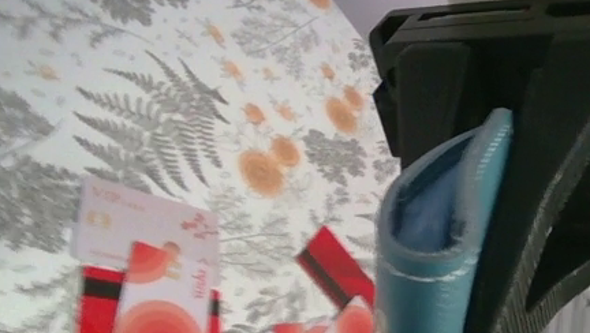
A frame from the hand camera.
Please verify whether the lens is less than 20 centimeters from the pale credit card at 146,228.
no
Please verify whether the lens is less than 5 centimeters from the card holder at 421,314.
no
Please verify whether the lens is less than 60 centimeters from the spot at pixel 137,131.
yes
